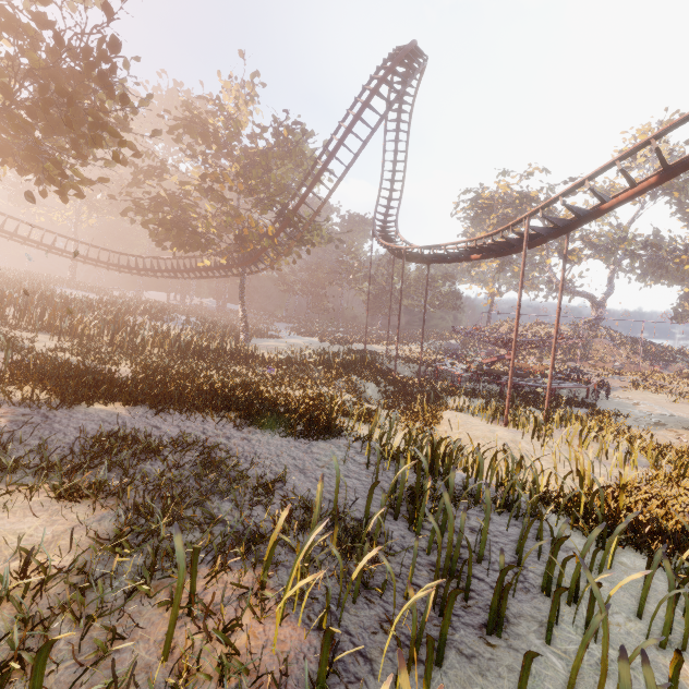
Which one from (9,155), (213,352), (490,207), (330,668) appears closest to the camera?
(330,668)

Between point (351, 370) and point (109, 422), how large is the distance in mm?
16124

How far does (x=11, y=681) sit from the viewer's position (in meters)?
2.40

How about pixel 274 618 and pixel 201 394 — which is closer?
pixel 274 618

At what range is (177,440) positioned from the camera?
6750mm

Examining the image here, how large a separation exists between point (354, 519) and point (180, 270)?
3455 centimetres

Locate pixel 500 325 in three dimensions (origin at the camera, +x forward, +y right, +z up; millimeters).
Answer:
(62657, 28075, 3410)

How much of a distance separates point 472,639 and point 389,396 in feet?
56.5

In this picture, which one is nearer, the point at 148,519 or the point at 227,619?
the point at 227,619

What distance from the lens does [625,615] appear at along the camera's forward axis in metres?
4.29

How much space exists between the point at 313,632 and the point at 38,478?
435 cm

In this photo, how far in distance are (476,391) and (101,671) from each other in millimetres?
25365

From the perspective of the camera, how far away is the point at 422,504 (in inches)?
206

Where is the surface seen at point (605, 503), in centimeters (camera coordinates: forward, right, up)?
(808, 604, -367)

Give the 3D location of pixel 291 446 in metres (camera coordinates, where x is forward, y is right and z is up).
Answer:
(8.11, -1.23, -2.37)

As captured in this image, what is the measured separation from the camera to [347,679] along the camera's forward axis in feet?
9.46

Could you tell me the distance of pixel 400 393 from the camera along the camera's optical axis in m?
22.6

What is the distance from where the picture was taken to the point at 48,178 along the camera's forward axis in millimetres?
11442

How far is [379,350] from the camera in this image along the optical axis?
41.6m

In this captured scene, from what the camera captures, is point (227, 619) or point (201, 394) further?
point (201, 394)

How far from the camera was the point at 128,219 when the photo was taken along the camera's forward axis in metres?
51.8

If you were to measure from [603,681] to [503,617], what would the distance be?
2.74ft

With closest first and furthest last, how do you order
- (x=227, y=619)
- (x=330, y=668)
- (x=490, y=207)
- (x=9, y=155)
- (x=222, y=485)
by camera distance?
(x=330, y=668) < (x=227, y=619) < (x=222, y=485) < (x=9, y=155) < (x=490, y=207)
